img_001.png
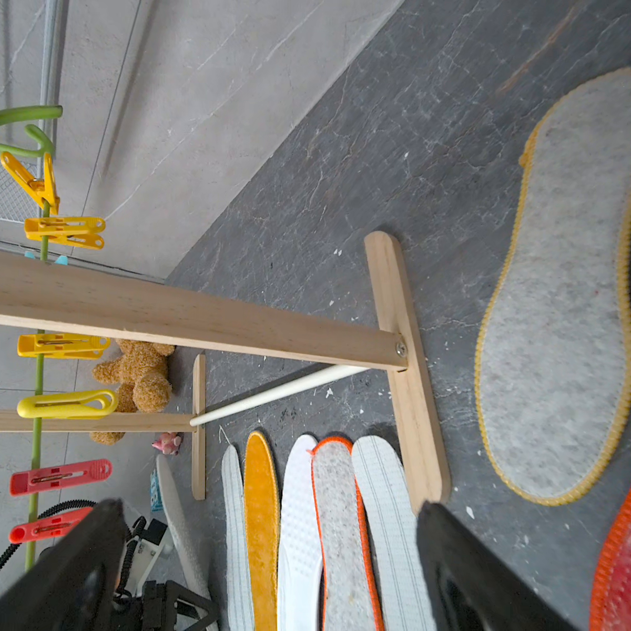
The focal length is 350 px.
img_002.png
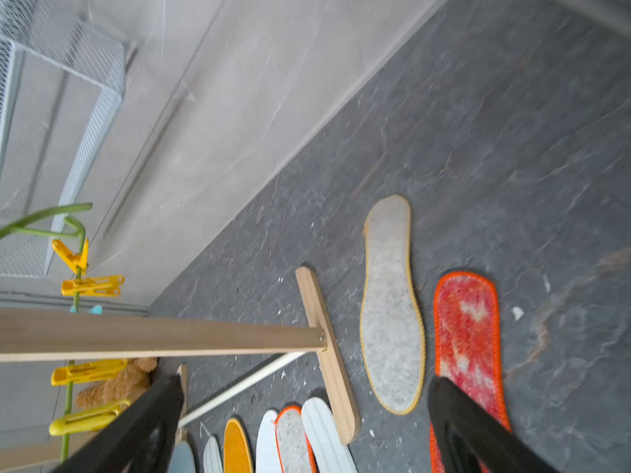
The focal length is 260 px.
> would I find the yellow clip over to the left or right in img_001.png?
left
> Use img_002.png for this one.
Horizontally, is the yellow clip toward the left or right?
left
